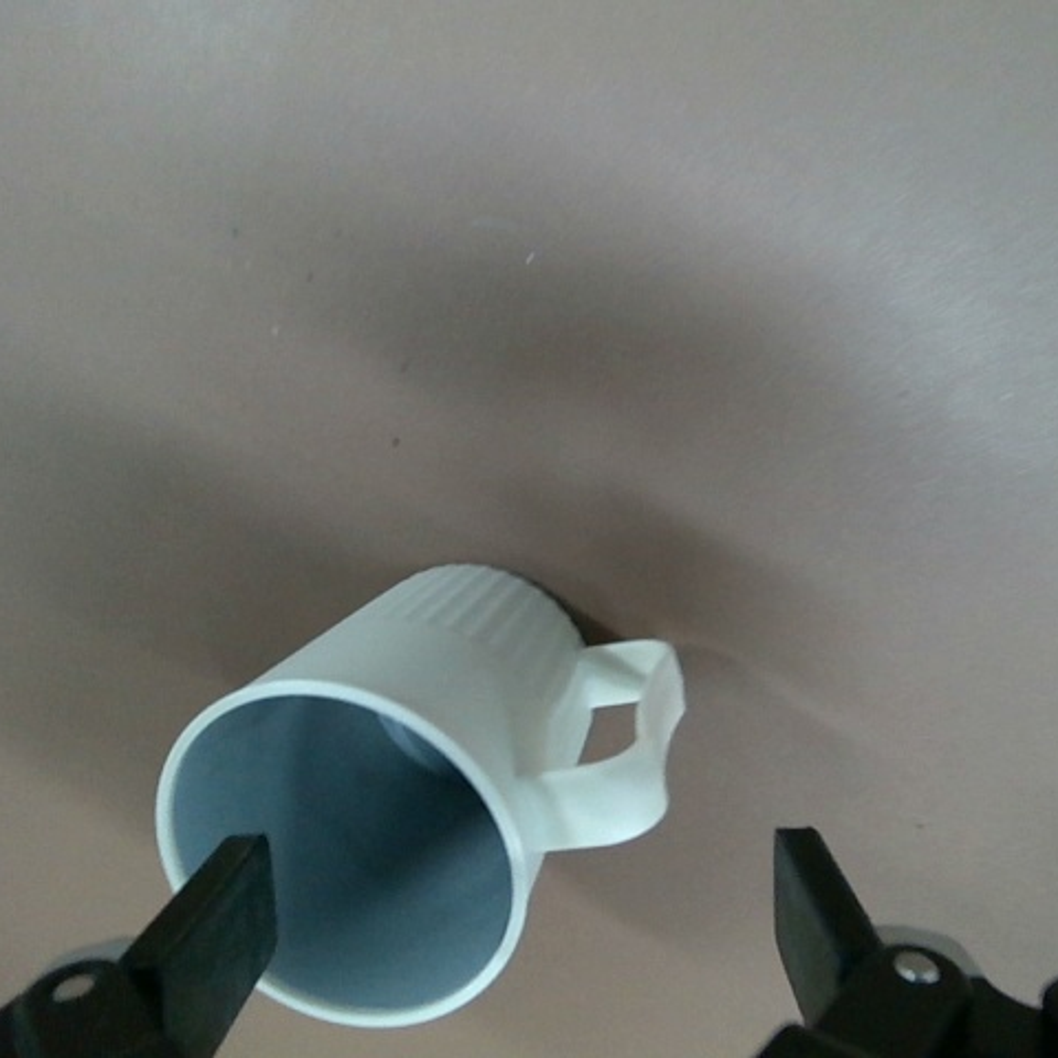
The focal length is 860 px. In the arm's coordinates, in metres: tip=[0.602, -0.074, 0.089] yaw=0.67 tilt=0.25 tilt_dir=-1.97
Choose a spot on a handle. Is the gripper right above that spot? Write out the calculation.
Handle: at (605, 803)
Spot straight below the gripper: (536, 822)
Gap right in the image ≈ 0.014 m
Gap up in the image ≈ 0.003 m
Image right, in the arm's axes = (cos(yaw), sin(yaw)) = (cos(0.67), sin(0.67)) = (0.784, 0.621)
Image up, in the arm's axes = (-sin(yaw), cos(yaw)) = (-0.621, 0.784)
Move = gap right × image right + gap up × image up = 0.014 × (0.784, 0.621) + 0.003 × (-0.621, 0.784) = (0.009, 0.011) m
New position = tip + move = (0.602, -0.074) + (0.009, 0.011) = (0.611, -0.063) m
Distance to move = √(0.009² + 0.011²) = 0.014 m
Lined up (within 0.02 m)? 0.014 < 0.02, so yes
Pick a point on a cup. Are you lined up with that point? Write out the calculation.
Cup: at (408, 772)
Spot straight below the gripper: (536, 822)
Gap right in the image ≈ -0.061 m
Gap up in the image ≈ -0.036 m, ignoring height (the point only appears above the landing spot because of the viewpoint)
Image right, in the arm's axes = (cos(yaw), sin(yaw)) = (cos(0.67), sin(0.67)) = (0.784, 0.621)
Image up, in the arm's axes = (-sin(yaw), cos(yaw)) = (-0.621, 0.784)
Move = gap right × image right + gap up × image up = -0.061 × (0.784, 0.621) + (-0.036) × (-0.621, 0.784) = (-0.025, -0.066) m
New position = tip + move = (0.602, -0.074) + (-0.025, -0.066) = (0.577, -0.140) m
Distance to move = √((-0.025)² + (-0.066)²) = 0.071 m
Lined up (within 0.02 m)? 0.071 ≥ 0.02, so no
